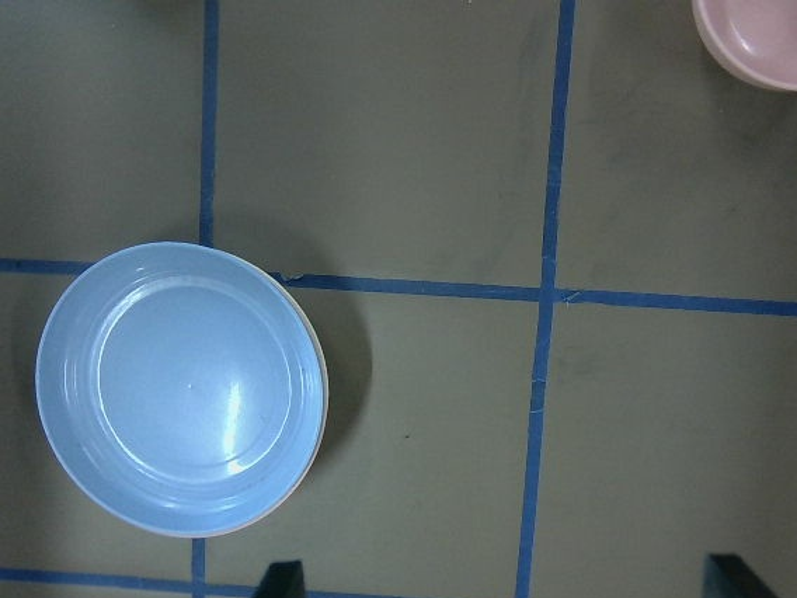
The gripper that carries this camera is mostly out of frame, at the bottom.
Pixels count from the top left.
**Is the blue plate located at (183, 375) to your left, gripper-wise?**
yep

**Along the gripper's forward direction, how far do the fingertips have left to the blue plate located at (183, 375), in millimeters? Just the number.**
317

